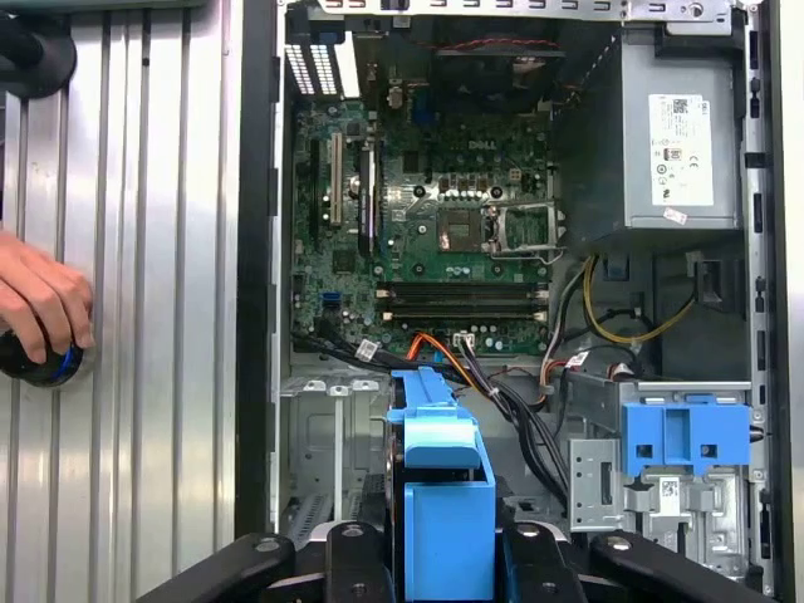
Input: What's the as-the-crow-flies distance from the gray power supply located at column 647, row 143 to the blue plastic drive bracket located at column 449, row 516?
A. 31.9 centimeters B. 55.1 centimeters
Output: A.
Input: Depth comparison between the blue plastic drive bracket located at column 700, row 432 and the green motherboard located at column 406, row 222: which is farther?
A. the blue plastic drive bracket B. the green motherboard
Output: B.
